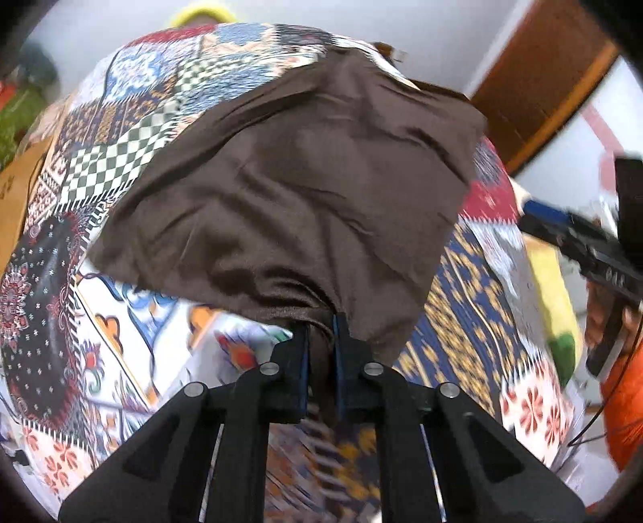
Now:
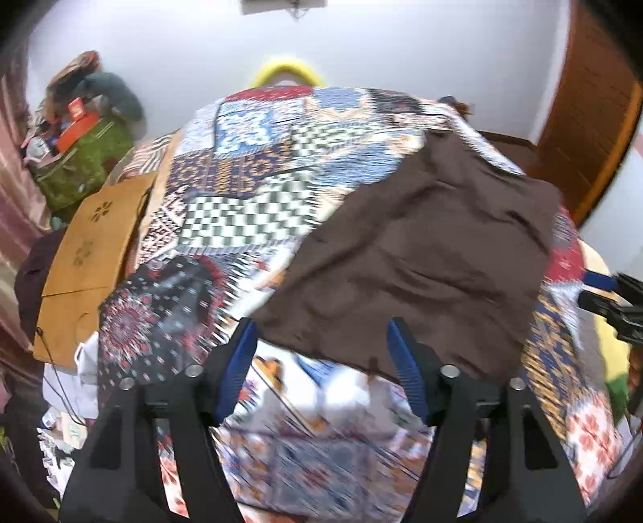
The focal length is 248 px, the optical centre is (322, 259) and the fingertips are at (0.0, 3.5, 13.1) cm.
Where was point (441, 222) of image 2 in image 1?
[318, 136]
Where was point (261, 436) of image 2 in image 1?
[111, 409]
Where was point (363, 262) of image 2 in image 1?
[203, 172]
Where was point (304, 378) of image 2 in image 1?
[137, 338]
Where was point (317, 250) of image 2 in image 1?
[153, 169]
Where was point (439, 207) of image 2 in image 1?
[318, 121]
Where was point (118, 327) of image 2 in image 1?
[6, 305]
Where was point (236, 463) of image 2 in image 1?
[99, 441]
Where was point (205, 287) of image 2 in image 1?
[66, 245]
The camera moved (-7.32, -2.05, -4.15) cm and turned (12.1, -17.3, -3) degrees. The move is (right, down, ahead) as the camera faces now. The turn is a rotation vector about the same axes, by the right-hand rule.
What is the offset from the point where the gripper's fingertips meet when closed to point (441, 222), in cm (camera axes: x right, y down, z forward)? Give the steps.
Same point in image 1: (318, 136)
Lens distortion: too large to triangulate
Estimated depth: about 24.4 cm
Right of the camera: about 12.9 cm
Down from the camera: about -4.0 cm
From the fingertips = (right, down, depth) - fingertips = (12.9, -4.0, 24.4) - (0.0, 3.5, 13.1) = (12.9, -7.5, 11.3) cm
Between the fingers? no
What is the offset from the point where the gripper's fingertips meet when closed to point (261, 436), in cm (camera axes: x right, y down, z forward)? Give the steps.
Same point in image 1: (111, 409)
Lens distortion: too large to triangulate
Estimated depth: about 15.9 cm
Right of the camera: about -5.0 cm
Down from the camera: about 14.3 cm
From the fingertips = (right, down, depth) - fingertips = (-5.0, 14.3, 15.9) - (0.0, 3.5, 13.1) = (-5.0, 10.8, 2.8) cm
Between the fingers? no
